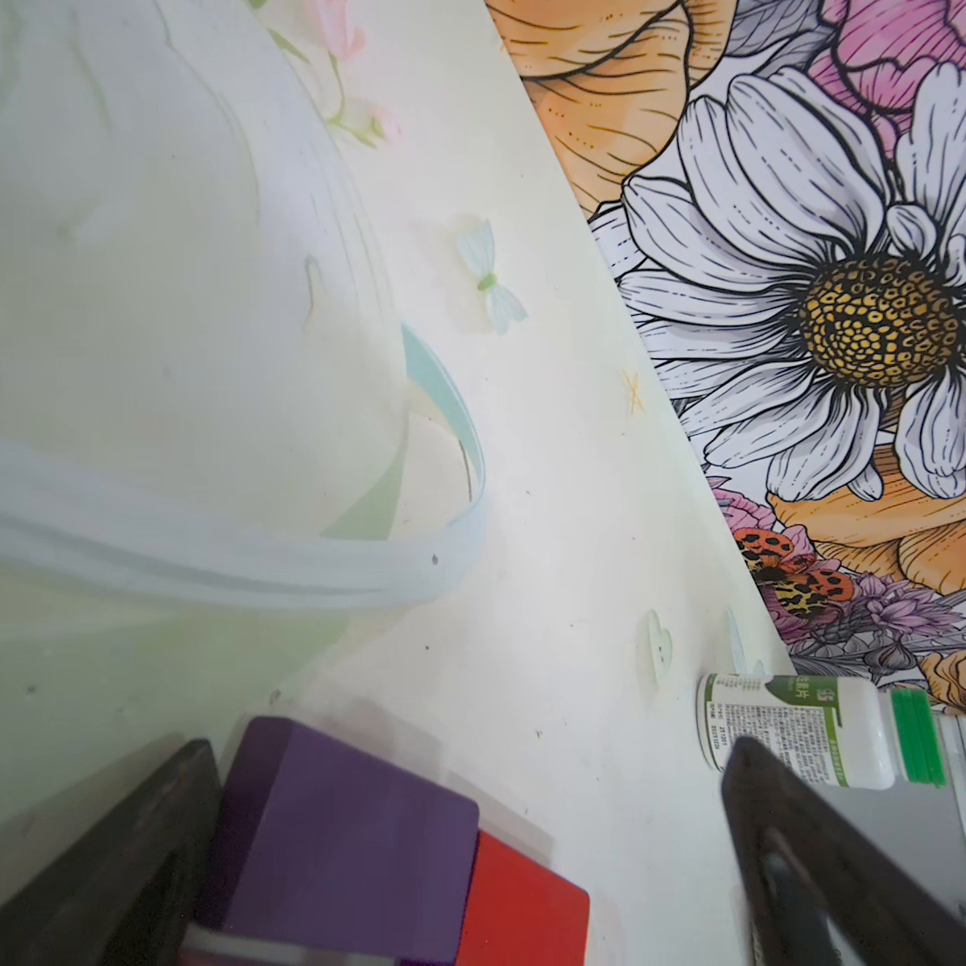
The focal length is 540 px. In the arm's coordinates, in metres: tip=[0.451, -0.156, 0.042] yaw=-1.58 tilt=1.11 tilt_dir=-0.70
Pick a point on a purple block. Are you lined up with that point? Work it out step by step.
Purple block: at (339, 828)
Where the gripper would land, going straight down: (378, 756)
Offset right in the picture ≈ -0.009 m
Offset up in the picture ≈ -0.010 m
Picture right, in the arm's axes = (cos(yaw), sin(yaw)) = (cos(-1.58), sin(-1.58)) = (-0.009, -1.000)
Picture up, in the arm's axes = (-sin(yaw), cos(yaw)) = (1.000, -0.009)
Move = offset right · picture right + offset up · picture up = -0.009 · (-0.009, -1.000) + (-0.010) · (1.000, -0.009) = (-0.010, 0.009) m
New position = tip + move = (0.451, -0.156) + (-0.010, 0.009) = (0.441, -0.147) m
Distance to move = √((-0.010)² + 0.009²) = 0.013 m
Lined up (within 0.02 m)? 0.013 < 0.02, so yes
